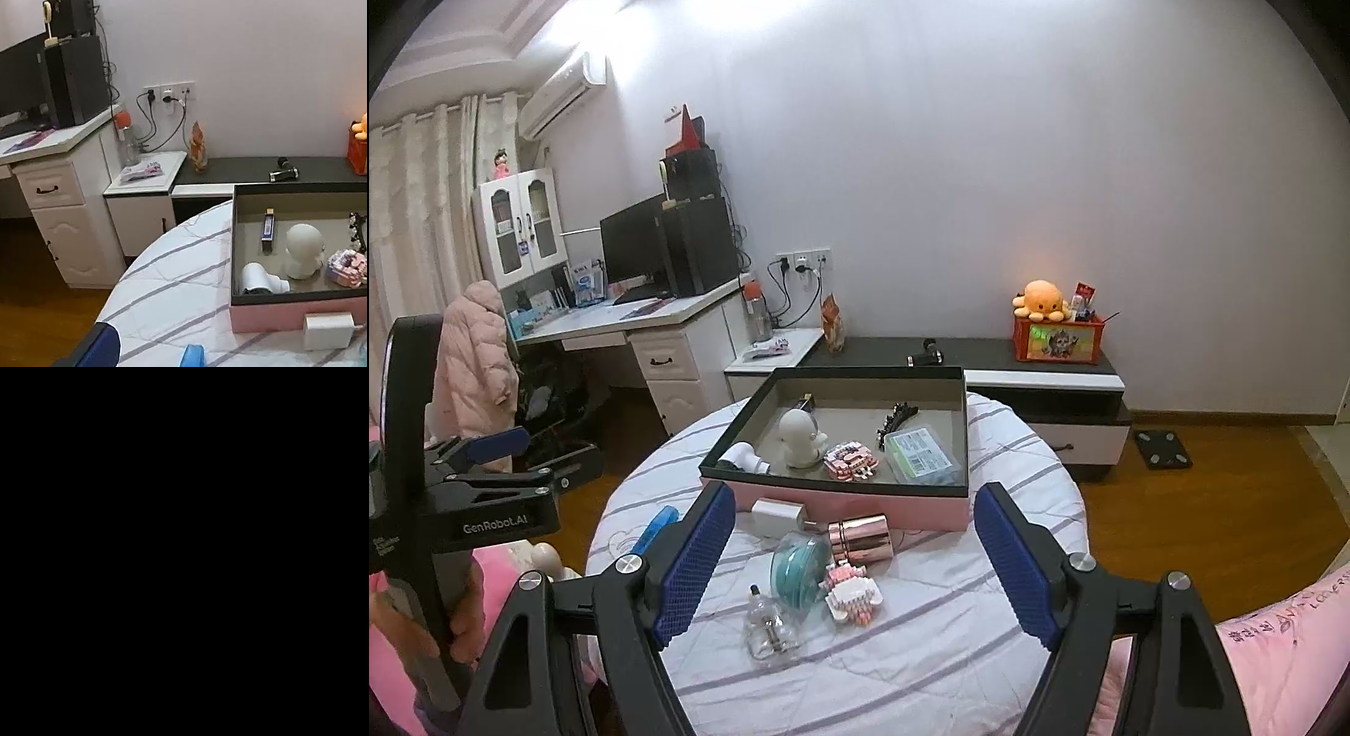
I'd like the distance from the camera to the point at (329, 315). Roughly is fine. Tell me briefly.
I'd estimate 27 cm.
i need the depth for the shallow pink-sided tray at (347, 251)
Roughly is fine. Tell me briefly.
Roughly 35 cm.
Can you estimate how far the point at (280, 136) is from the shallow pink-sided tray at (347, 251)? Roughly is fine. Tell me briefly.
My estimate is 116 cm.
